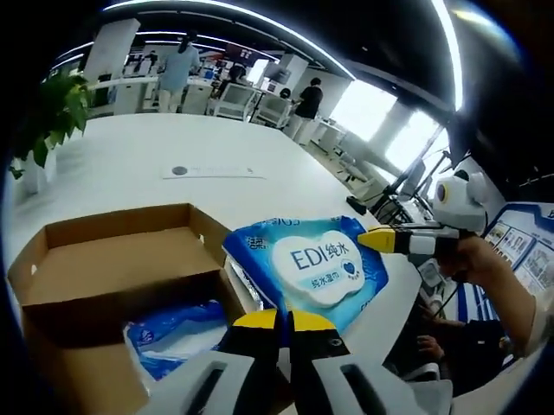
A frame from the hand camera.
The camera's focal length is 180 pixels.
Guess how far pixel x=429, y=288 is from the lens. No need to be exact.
46 in
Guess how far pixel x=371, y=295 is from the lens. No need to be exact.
7 in
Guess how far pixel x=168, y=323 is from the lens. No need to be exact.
5 in
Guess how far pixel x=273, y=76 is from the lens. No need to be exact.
99 in
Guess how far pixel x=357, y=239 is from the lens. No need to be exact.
8 in
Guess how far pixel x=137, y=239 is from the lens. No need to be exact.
8 in
